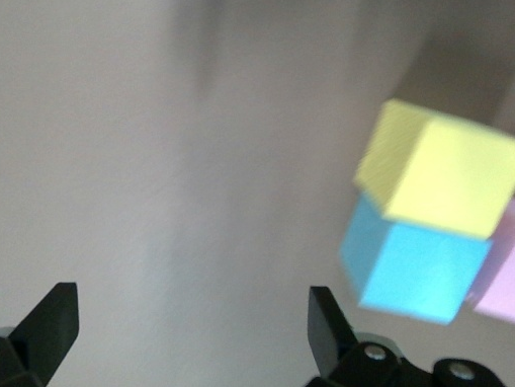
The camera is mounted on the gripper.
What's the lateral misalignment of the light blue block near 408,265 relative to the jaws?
Right by 122 mm

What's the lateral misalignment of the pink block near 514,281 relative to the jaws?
Right by 186 mm

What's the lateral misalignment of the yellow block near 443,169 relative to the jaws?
Right by 134 mm

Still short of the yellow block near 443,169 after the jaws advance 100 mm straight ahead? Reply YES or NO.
NO

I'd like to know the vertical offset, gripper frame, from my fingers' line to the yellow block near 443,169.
Up by 51 mm

